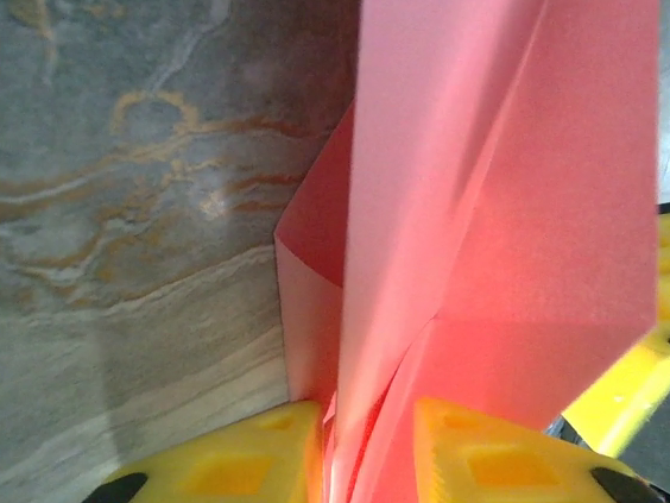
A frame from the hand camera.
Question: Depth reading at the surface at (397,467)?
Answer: 9.7 centimetres

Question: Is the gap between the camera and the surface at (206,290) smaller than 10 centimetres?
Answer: yep

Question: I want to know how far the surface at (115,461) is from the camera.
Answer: 6.6 centimetres

